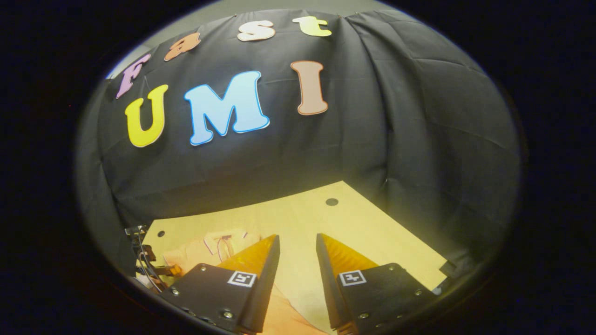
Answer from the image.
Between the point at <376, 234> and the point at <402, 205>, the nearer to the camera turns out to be the point at <376, 234>.
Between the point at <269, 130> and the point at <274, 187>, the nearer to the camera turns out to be the point at <269, 130>.
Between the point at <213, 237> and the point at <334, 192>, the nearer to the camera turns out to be the point at <213, 237>.
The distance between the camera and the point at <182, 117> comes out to 45.9cm.
